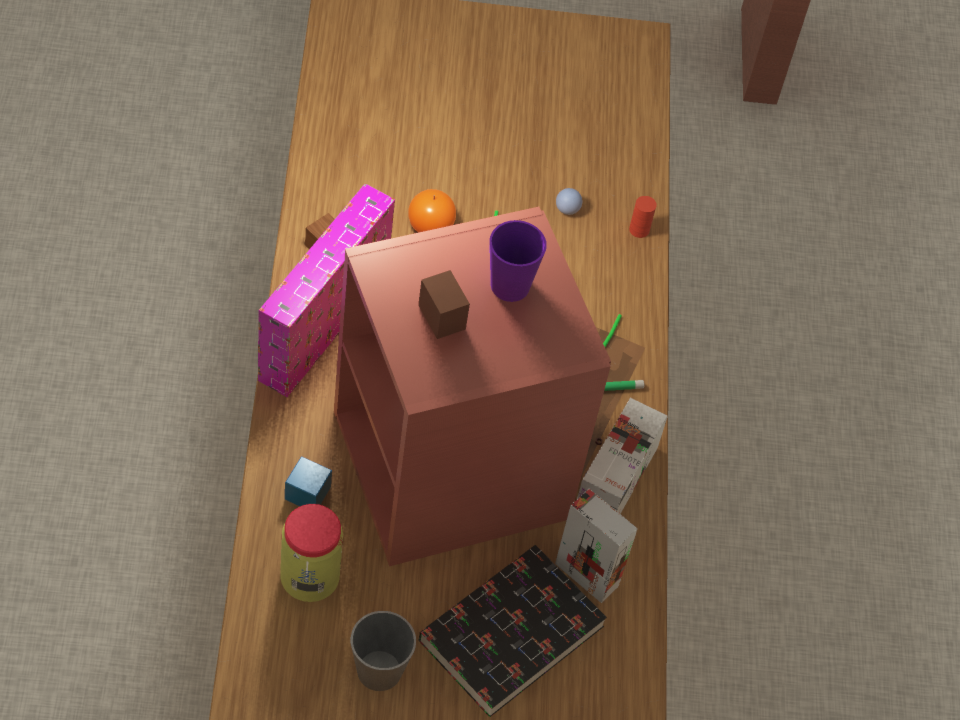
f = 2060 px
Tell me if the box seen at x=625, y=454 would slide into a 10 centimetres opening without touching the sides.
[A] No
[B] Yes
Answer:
[B] Yes
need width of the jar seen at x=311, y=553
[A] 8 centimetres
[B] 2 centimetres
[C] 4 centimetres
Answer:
[A] 8 centimetres
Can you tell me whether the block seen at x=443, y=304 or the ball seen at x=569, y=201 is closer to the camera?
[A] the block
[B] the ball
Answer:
[A] the block
